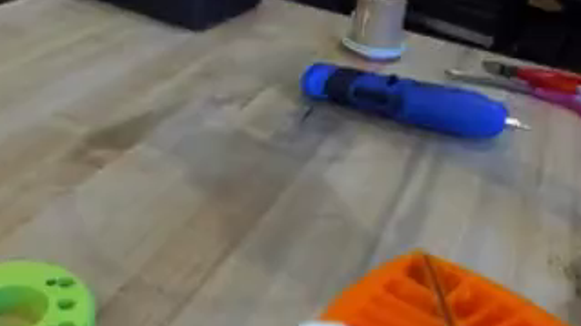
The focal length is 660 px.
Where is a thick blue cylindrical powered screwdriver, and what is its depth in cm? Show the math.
Pixel: (454, 112)
Edges: (301, 80), (522, 125)
Apparent size = sqrt((522 - 301)^2 + (125 - 80)^2) = 226 px
True size ≈ 24.0 cm
Depth = focal length * true size / apparent size = 660 * 24.0 / 226 = 70.1 cm
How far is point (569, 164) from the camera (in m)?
0.646
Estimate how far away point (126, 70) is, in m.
0.697
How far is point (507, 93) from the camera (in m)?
0.780
